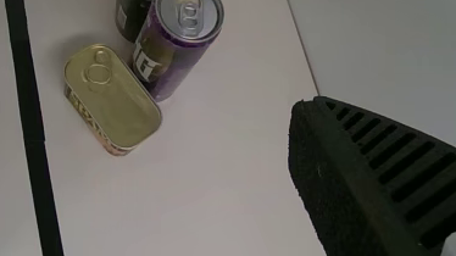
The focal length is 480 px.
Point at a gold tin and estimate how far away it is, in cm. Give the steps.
Pixel: (112, 98)
Opposite edges: (75, 52), (142, 141)
Size in the image = sqrt((142 - 75)**2 + (141 - 52)**2) = 111 px
Real size ~ 10.2 cm
Depth = focal length * real size / size in the image = 480 * 10.2 / 111 = 44.1 cm
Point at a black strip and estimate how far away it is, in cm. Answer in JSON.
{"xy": [29, 107], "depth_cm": 46.4}
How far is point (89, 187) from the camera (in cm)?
45.1
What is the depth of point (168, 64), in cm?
39.5
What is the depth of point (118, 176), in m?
0.461
